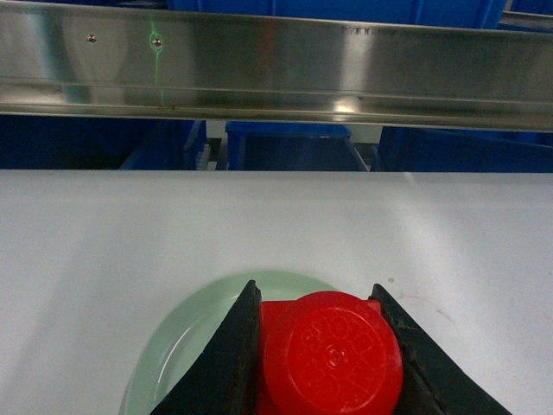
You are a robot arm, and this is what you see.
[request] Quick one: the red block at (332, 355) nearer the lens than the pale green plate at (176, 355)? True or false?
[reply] true
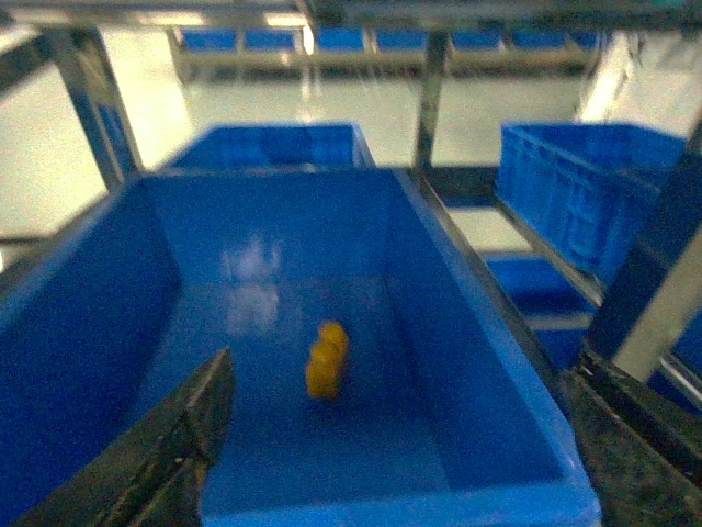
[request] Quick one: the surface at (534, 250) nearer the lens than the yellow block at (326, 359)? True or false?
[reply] false
